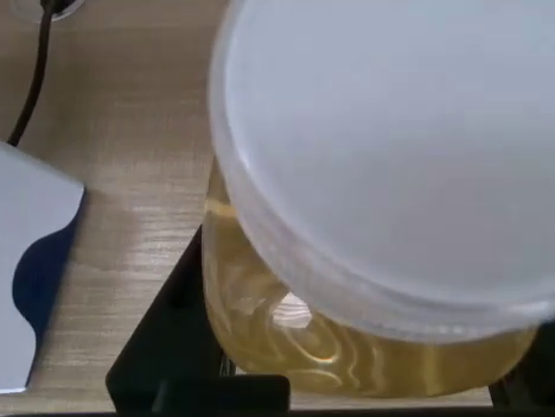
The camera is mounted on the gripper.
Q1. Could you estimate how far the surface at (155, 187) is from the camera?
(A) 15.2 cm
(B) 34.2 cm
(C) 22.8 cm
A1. C

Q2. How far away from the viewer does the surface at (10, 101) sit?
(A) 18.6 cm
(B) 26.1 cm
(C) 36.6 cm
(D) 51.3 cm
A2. B

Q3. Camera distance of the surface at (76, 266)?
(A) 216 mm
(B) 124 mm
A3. A

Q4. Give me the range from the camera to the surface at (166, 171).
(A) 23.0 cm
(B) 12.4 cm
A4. A

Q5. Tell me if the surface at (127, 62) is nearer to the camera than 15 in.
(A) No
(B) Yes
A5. B

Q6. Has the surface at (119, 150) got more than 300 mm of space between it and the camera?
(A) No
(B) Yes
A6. A

